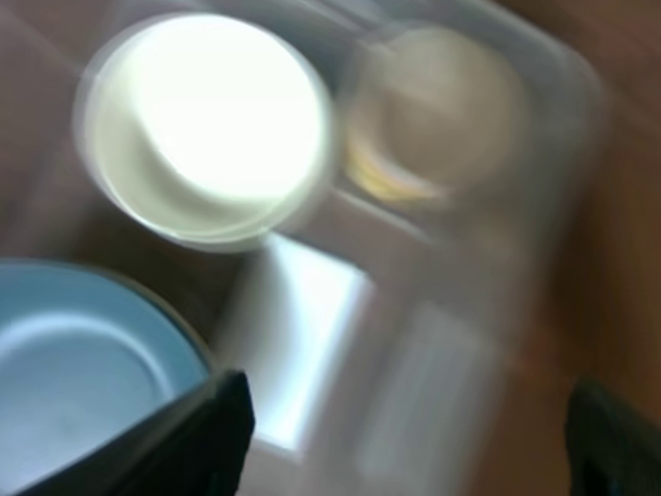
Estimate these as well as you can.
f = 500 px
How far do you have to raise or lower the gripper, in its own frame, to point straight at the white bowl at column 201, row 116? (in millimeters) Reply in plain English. In the end effector frame, the vertical misalignment between the approach axis and the white bowl at column 201, row 116 is 13 mm up.
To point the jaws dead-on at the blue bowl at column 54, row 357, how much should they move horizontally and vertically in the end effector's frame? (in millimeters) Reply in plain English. To line the gripper up with the blue bowl at column 54, row 357 in its own frame, it should move 186 mm to the left and 101 mm down.
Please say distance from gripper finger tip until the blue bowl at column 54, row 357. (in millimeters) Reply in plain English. Straight-line range from the fingertips to the blue bowl at column 54, row 357: 253 mm.
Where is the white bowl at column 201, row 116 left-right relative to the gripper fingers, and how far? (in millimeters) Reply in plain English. For the fingers to line up with the white bowl at column 201, row 116, the hand should shift 112 mm to the left.
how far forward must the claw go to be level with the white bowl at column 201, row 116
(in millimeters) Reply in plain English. The axial distance from the jaws to the white bowl at column 201, row 116 is 204 mm.
